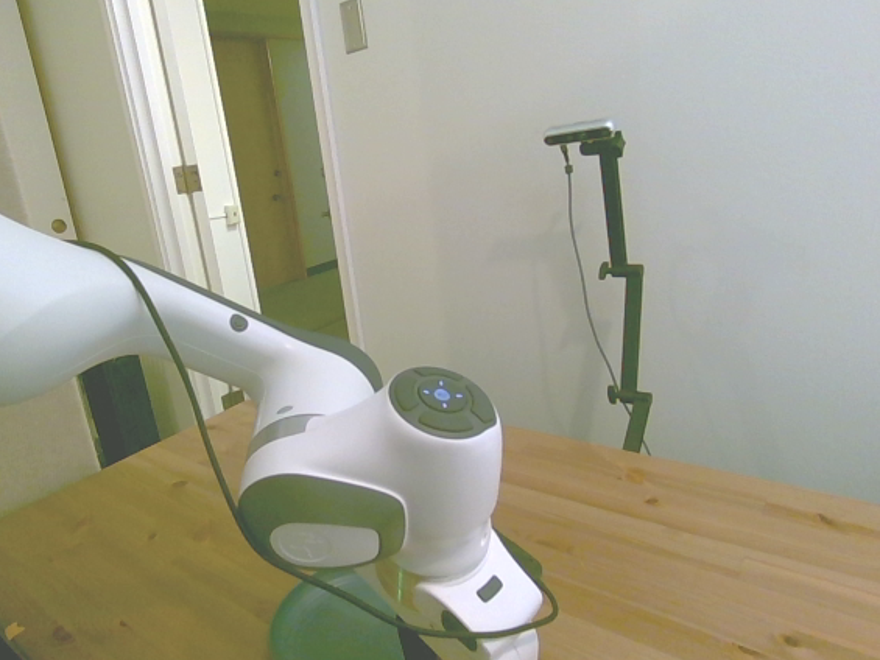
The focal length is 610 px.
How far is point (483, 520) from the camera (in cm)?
40.5
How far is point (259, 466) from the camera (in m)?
0.39
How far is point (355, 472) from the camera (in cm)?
37.7
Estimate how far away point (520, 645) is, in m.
0.43
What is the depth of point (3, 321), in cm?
30.9
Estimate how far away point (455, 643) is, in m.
0.47
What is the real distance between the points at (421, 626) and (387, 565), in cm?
9.5
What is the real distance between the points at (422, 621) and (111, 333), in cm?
33.1
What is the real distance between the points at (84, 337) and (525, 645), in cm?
36.2
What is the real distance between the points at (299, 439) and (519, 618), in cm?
20.0
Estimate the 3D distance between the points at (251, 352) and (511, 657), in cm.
28.5
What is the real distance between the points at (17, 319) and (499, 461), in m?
0.29
